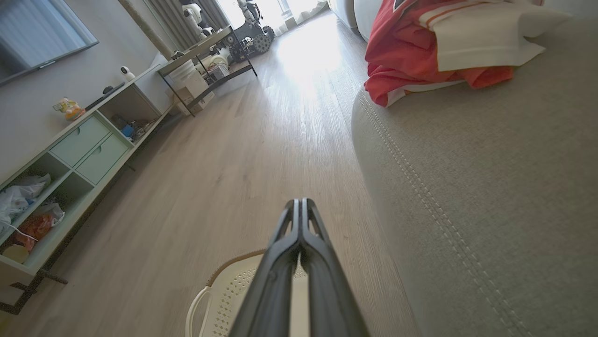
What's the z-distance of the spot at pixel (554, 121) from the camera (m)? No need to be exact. 0.2 metres
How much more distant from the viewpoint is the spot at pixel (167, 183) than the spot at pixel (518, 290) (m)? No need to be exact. 1.3 metres
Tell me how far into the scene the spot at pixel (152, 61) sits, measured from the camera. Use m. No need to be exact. 2.8 metres
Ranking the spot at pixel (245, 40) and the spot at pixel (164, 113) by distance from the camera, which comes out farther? the spot at pixel (245, 40)
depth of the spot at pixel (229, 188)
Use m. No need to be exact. 1.1 metres
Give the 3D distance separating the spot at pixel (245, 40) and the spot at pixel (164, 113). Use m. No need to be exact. 1.8 metres
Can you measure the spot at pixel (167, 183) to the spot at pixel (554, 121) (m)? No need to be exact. 1.6 metres
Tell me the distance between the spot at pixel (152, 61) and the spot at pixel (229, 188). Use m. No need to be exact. 2.6 metres
